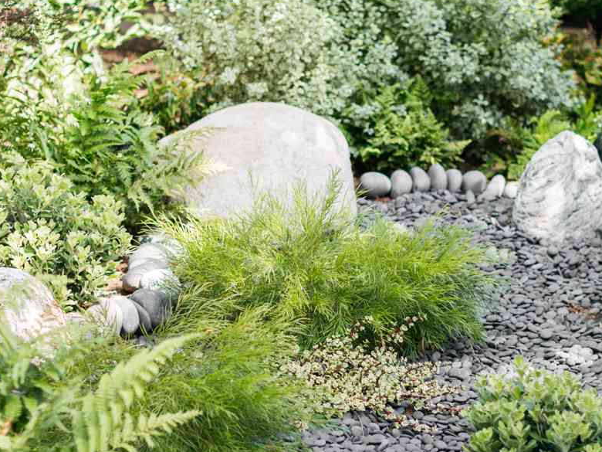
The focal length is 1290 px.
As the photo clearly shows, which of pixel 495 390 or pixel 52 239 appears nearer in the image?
pixel 495 390

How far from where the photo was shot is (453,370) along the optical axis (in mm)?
4941

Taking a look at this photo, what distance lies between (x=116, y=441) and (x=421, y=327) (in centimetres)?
186

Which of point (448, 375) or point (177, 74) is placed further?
point (177, 74)

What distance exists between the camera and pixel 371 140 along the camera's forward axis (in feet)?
22.4

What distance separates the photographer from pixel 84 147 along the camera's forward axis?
232 inches

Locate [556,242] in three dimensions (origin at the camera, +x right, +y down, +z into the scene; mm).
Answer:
(1222, 80, 6087)

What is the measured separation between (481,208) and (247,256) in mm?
1840

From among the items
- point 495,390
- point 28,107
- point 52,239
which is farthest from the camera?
point 28,107

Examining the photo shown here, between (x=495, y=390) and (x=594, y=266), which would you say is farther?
(x=594, y=266)

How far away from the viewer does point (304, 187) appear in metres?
5.63

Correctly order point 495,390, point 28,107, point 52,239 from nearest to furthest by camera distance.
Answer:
point 495,390 < point 52,239 < point 28,107

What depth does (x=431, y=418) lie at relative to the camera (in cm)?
458

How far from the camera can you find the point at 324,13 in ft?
23.2

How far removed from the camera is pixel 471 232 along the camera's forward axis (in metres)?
5.43

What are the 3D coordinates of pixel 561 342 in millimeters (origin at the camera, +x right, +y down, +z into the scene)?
(1075, 481, 5229)

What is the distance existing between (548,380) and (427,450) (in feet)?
1.69

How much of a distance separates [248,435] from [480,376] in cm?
87

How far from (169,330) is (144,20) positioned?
2967 millimetres

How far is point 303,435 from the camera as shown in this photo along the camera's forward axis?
173 inches

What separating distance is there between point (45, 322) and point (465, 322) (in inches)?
63.8

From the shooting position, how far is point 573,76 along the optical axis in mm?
7237

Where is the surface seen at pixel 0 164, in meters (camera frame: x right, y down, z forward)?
(-1.36, -0.27, 5.98)
